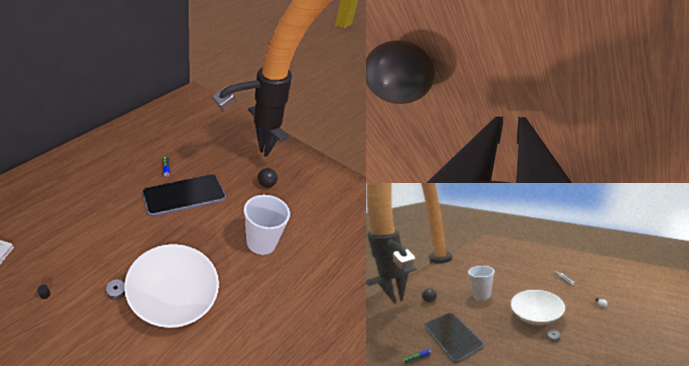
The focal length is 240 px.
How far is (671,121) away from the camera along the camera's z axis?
0.655 ft

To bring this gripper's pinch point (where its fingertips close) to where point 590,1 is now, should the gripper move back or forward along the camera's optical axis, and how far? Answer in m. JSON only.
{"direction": "back", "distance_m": 0.020}

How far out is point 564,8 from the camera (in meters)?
0.16

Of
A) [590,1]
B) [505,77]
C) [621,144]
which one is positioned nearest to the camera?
[590,1]

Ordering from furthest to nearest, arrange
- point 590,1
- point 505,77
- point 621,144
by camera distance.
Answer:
point 621,144
point 505,77
point 590,1

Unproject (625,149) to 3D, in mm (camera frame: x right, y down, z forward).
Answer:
(86, 51, 212)

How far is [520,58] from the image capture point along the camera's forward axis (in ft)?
0.57

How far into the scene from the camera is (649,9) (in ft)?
0.53

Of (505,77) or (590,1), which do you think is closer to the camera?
(590,1)

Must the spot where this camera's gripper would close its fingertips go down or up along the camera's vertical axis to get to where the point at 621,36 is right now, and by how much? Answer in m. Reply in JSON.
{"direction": "up", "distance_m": 0.060}

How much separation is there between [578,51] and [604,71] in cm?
2.6

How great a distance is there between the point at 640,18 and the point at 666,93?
6.5 cm

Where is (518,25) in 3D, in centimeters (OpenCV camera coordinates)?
(-0.6, -4.5, 16.5)

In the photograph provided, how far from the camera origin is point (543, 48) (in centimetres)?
17.2

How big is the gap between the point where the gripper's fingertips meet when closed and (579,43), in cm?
7.4

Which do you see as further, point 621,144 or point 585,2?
point 621,144

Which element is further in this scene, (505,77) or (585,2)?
(505,77)

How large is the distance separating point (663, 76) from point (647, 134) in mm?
54

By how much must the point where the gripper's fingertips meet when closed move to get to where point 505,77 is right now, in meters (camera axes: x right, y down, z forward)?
(-0.004, -0.032, 0.003)

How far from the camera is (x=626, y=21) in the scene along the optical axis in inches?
6.47

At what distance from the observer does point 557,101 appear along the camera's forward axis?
0.625ft

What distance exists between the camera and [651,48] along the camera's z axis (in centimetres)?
17.3

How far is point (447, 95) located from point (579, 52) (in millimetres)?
106

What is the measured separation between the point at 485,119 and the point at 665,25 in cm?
15.0

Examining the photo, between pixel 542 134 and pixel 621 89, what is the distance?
2.86 inches

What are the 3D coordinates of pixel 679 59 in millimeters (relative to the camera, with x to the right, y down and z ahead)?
(111, -23, 176)

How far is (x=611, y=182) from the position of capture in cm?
22.9
